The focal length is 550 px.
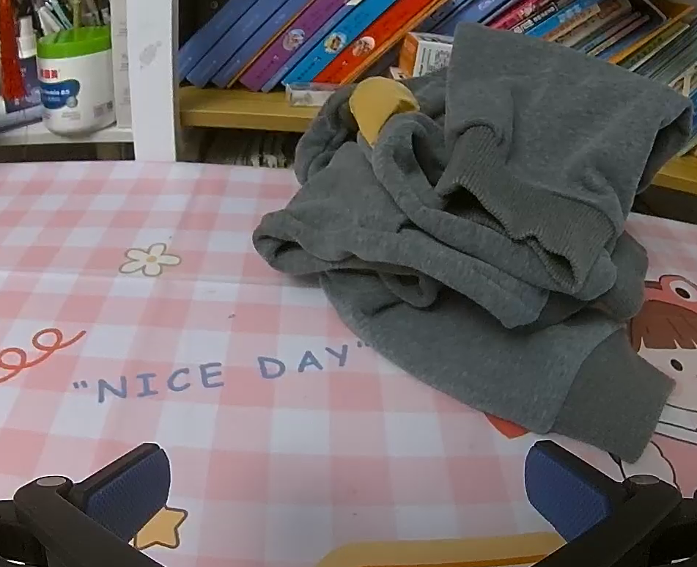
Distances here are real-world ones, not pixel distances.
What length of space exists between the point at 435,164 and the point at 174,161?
27.1 cm

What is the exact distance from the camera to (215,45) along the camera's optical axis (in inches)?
18.96

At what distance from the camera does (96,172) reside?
43.1cm

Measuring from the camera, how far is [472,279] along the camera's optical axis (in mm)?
249

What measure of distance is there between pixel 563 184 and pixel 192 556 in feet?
0.845

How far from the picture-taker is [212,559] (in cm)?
18.3

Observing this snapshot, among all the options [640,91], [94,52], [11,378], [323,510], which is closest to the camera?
[323,510]

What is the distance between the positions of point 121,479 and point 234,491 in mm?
113

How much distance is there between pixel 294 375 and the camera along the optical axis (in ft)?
0.878

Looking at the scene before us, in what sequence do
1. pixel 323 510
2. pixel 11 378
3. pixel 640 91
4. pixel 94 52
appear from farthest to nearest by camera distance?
pixel 94 52, pixel 640 91, pixel 11 378, pixel 323 510

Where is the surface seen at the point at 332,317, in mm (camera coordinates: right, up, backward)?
(-9, -19, -307)

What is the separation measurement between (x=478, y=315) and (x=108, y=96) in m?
0.418

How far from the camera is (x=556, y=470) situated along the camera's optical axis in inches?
4.60

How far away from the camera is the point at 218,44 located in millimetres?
481

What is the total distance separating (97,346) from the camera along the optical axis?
0.876ft

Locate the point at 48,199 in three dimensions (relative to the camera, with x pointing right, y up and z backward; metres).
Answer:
(-0.240, 0.070, -0.389)

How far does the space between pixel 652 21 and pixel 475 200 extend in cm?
40.3

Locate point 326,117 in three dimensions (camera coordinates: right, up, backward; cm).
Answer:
(-1.6, 11.9, -38.2)

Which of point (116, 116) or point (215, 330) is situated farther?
point (116, 116)

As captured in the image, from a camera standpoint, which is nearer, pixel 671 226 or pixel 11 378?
pixel 11 378

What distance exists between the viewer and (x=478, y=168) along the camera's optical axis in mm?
252

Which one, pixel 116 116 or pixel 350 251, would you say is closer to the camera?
pixel 350 251
